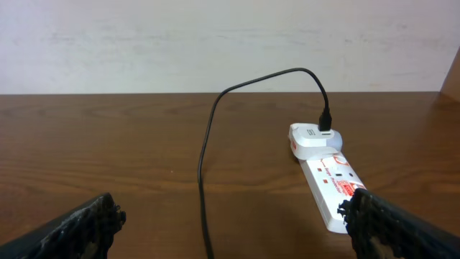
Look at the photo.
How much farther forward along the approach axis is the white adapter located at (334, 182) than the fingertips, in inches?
6.9
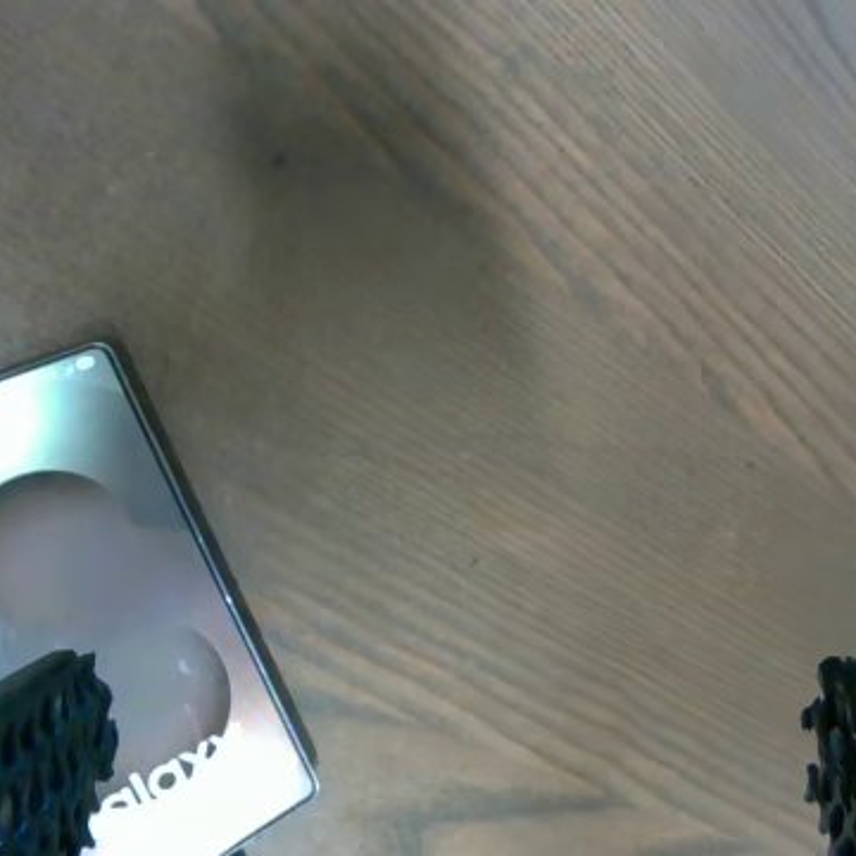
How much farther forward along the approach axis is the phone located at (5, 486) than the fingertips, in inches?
4.7
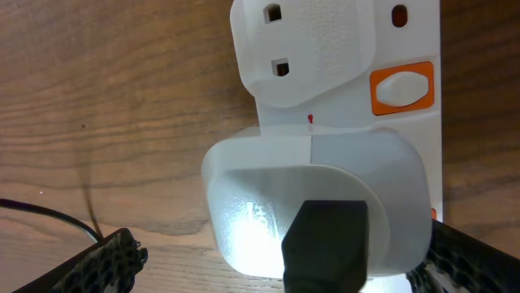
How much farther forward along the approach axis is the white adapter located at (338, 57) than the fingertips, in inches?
0.9
